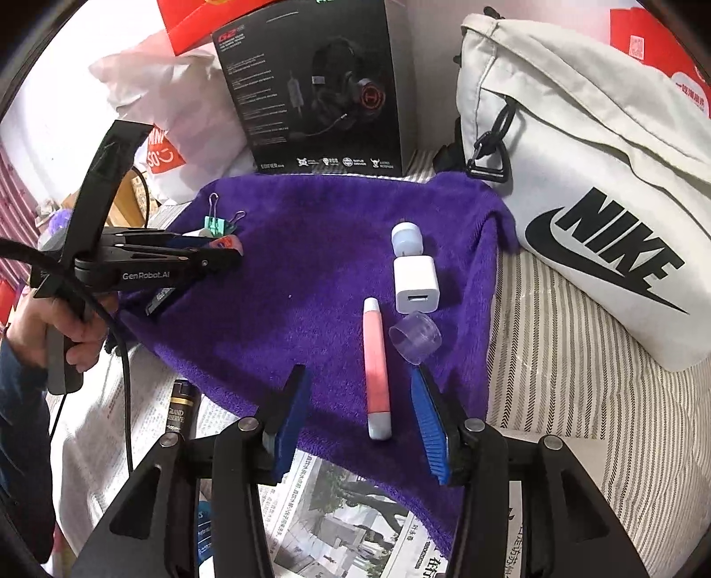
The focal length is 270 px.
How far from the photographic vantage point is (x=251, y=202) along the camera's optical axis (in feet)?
0.927

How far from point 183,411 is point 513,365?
228 mm

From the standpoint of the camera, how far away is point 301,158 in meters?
0.308

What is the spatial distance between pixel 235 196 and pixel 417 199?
214mm

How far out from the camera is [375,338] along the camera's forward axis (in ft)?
0.514

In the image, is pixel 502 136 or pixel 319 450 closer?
pixel 319 450

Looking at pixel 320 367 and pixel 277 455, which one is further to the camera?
pixel 320 367

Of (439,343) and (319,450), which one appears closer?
(319,450)

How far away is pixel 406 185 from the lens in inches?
8.47

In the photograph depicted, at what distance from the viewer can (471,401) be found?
0.114 meters

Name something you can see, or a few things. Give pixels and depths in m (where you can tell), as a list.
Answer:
- clear cap [416, 337]
- pink tube [377, 369]: 0.146 m
- grey Nike bag [591, 187]
- dark bottle [180, 409]: 0.155 m
- white charger cube [416, 285]: 0.161 m
- small white plug [407, 238]: 0.193 m

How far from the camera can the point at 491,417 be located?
13.6 cm

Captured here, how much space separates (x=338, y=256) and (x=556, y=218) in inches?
6.68

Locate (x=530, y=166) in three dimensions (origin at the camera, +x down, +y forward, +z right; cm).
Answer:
(-9.0, 13.9, 11.2)

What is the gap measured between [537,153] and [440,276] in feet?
0.375

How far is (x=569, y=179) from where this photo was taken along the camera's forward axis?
0.121m

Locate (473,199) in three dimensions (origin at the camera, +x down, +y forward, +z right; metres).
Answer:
(-0.078, 0.187, 0.086)

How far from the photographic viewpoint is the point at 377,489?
12.4 cm
